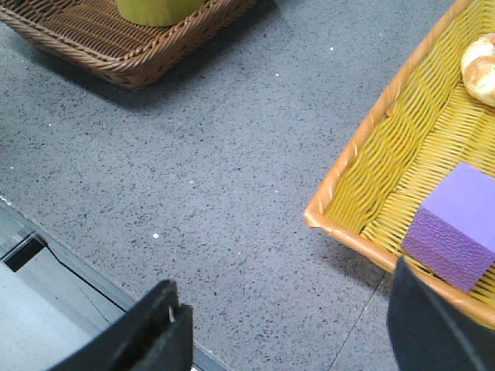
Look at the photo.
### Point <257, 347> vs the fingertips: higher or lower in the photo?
In the photo, point <257, 347> appears lower than the fingertips.

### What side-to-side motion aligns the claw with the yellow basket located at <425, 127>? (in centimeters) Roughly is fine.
My estimate is 14cm right.

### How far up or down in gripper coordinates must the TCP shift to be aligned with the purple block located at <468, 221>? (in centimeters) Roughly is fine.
You'd move 6cm down.

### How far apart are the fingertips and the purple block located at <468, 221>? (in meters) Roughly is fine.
About 0.23m straight-line.

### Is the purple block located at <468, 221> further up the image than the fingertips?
Yes.

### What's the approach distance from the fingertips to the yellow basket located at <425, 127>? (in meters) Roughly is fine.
Around 0.33m to go.

